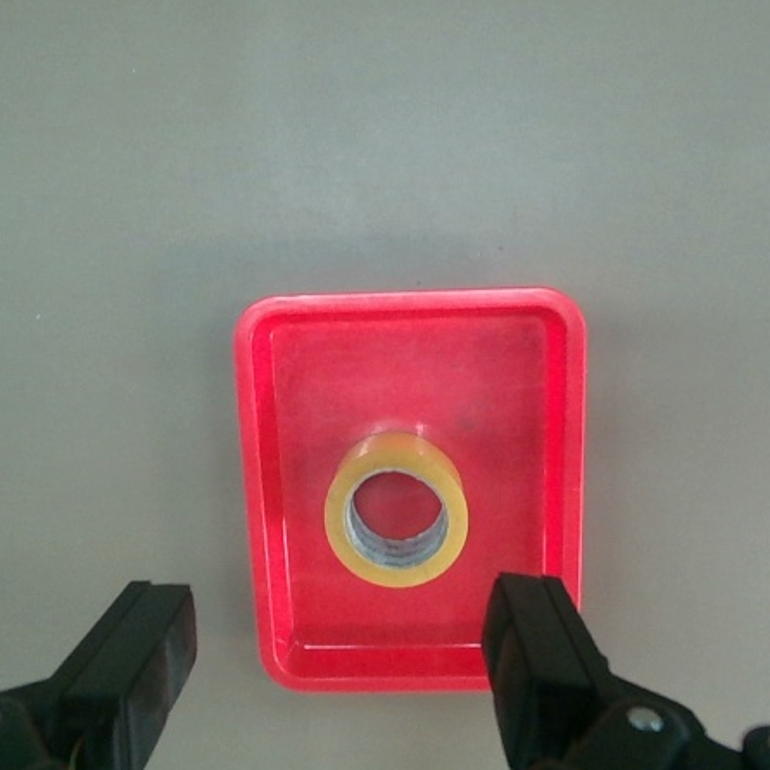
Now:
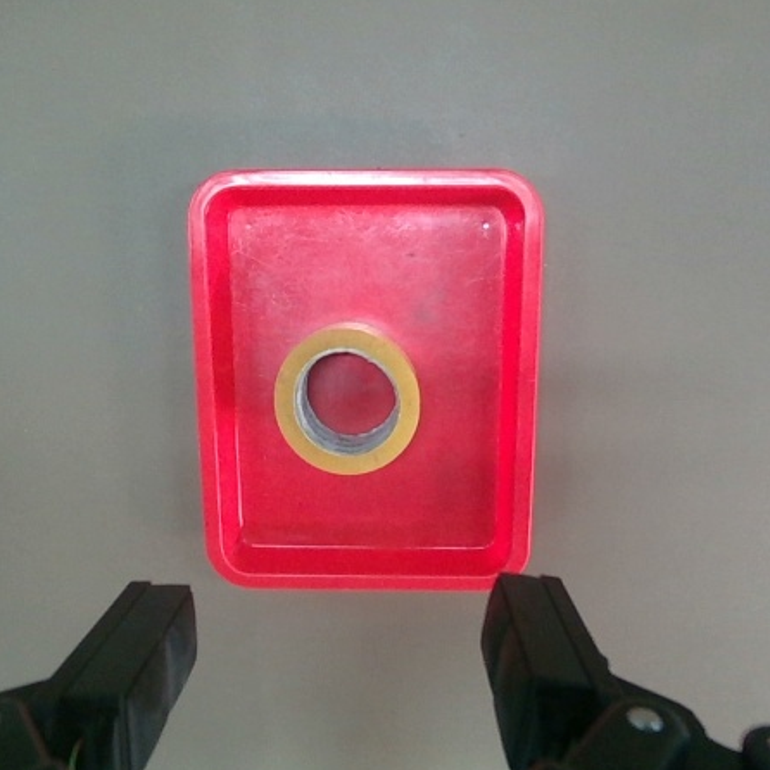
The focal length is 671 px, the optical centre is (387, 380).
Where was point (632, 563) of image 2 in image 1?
[680, 656]
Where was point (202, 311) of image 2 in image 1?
[250, 430]
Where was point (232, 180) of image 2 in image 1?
[275, 302]
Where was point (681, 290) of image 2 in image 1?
[723, 392]
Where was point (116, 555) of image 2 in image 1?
hidden
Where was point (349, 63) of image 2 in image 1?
[387, 182]
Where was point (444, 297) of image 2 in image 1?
[487, 406]
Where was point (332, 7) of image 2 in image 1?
[369, 129]
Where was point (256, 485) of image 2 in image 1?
[306, 590]
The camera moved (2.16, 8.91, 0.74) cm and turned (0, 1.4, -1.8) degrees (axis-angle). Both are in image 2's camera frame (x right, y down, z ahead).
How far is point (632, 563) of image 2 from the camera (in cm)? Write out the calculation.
Same point in image 1: (680, 656)
Lens distortion: small
Corrected for the turn = (680, 656) rotated by (0, -1.4, 1.8) degrees = (652, 662)
Shift in y = 662 − 563 = 99 px
Pixels from centre = 662 − 380 = 282 px
Depth = (focal length × move down − pixels from centre × move ahead) / shift = (671 × 8.91 − 282 × 0.74) / 99 = (5978.61 − 208.68) / 99 = 5769.93 / 99 = 58.3 cm
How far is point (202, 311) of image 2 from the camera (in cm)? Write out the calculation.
Same point in image 1: (250, 430)
Lens distortion: small
Corrected for the turn = (250, 430) rotated by (0, -1.4, 1.8) degrees = (231, 426)
Shift in y = 426 − 311 = 115 px
Pixels from centre = 426 − 380 = 46 px
Depth = (focal length × move down − pixels from centre × move ahead) / shift = (671 × 8.91 − 46 × 0.74) / 115 = (5978.61 − 34.04) / 115 = 5944.57 / 115 = 51.7 cm
